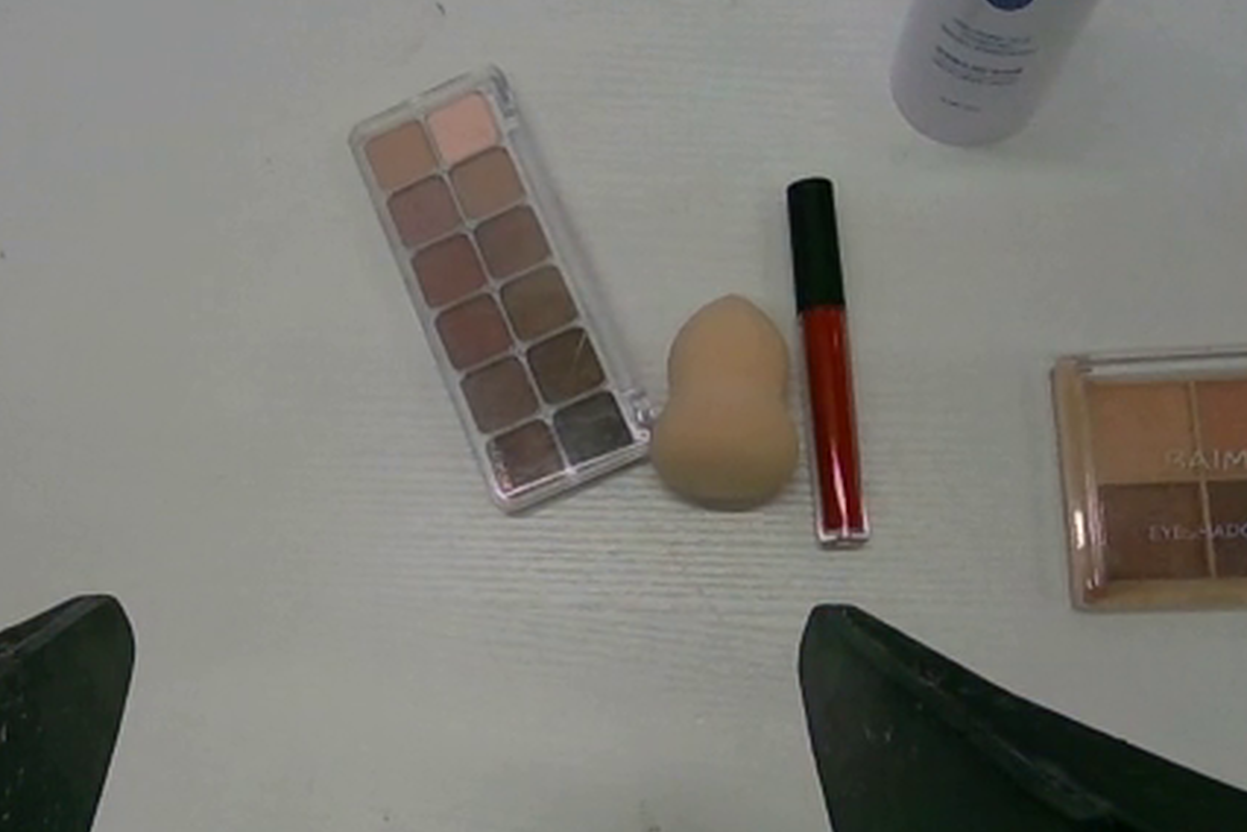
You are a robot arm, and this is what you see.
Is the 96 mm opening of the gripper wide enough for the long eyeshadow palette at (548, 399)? yes
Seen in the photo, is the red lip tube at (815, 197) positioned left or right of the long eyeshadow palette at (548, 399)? right
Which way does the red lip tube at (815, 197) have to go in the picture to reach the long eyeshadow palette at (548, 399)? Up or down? down
